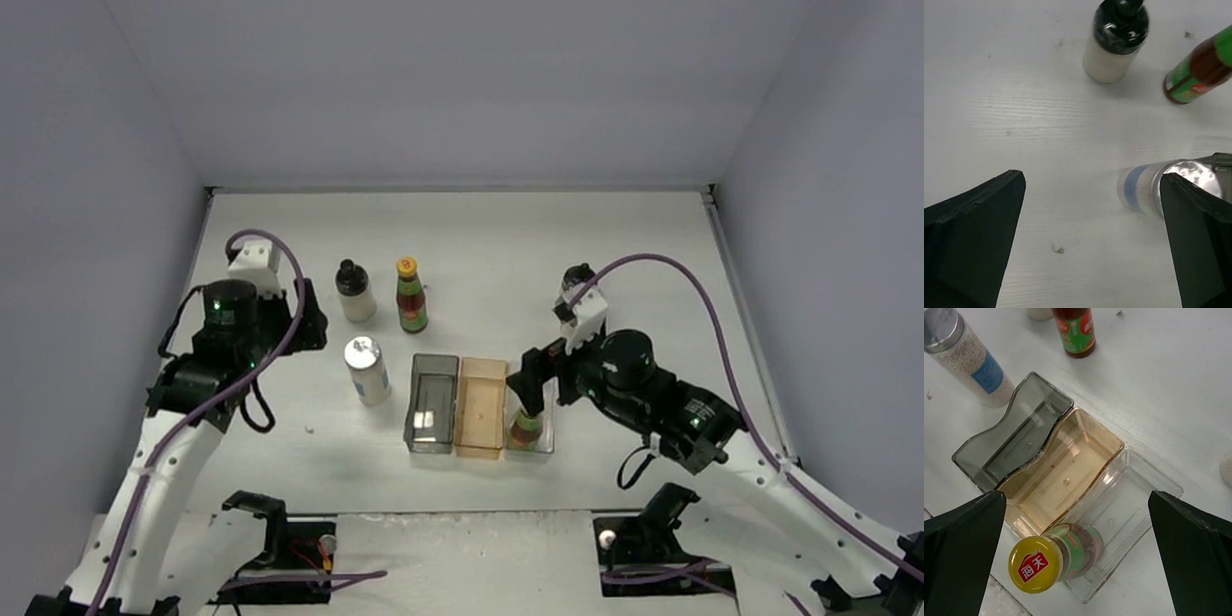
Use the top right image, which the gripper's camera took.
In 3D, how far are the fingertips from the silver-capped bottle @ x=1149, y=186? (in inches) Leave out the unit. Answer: 3.7
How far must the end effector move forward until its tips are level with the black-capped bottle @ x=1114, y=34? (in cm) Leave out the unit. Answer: 17.2
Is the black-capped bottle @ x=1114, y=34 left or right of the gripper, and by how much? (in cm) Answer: 1.8 right
